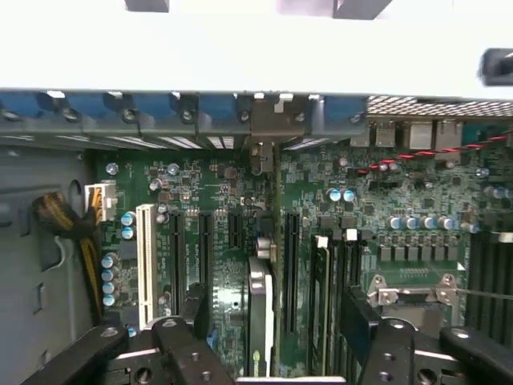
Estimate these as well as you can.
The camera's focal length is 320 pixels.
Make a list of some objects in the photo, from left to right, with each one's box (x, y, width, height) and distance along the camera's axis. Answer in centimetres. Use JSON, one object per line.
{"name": "black yellow power cable", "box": [32, 188, 71, 135], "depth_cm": 15.3}
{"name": "green computer motherboard", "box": [96, 141, 417, 236], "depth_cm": 23.5}

